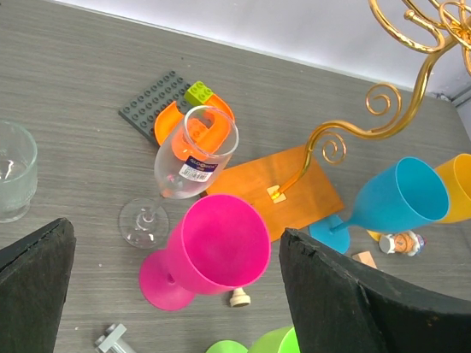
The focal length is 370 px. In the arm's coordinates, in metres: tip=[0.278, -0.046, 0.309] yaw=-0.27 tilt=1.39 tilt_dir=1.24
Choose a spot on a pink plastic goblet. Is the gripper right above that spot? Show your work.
Pink plastic goblet: pixel (216, 244)
Where the gripper would land: (89, 332)
Gap right in the image: about 0.110 m
Gap up in the image: about 0.080 m
Image right, in the arm's axes = (cos(yaw), sin(yaw)) = (cos(-0.27), sin(-0.27)) = (0.964, -0.267)
Image up, in the arm's axes = (-sin(yaw), cos(yaw)) = (0.267, 0.964)
Move = gap right * image right + gap up * image up = 0.110 * (0.964, -0.267) + 0.080 * (0.267, 0.964) = (0.127, 0.048) m
Target = tip + move = (0.278, -0.046) + (0.127, 0.048) = (0.405, 0.002) m
Length of the move = sqrt(0.127^2 + 0.048^2) = 0.136 m
Lined up (within 0.02 m)? 0.136 >= 0.02, so no
